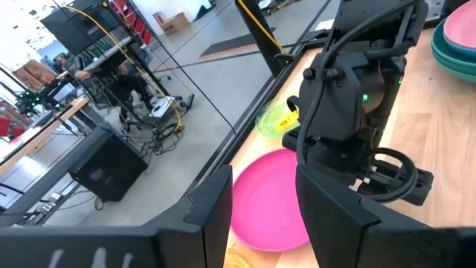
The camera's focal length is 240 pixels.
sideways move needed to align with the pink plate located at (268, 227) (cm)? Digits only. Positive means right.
3.6
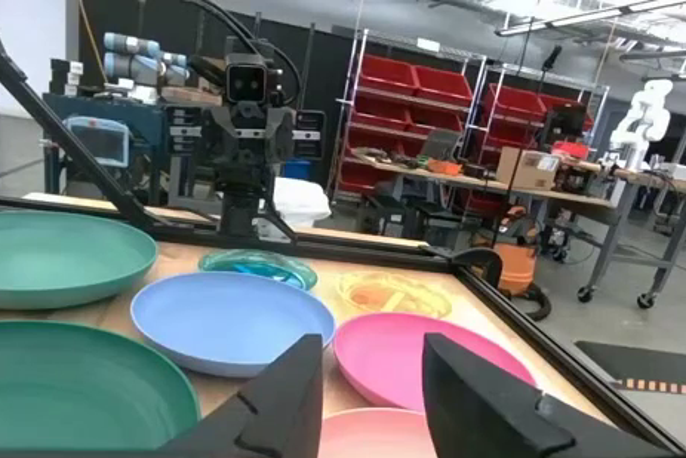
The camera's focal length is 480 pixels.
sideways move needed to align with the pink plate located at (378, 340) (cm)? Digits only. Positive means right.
4.5
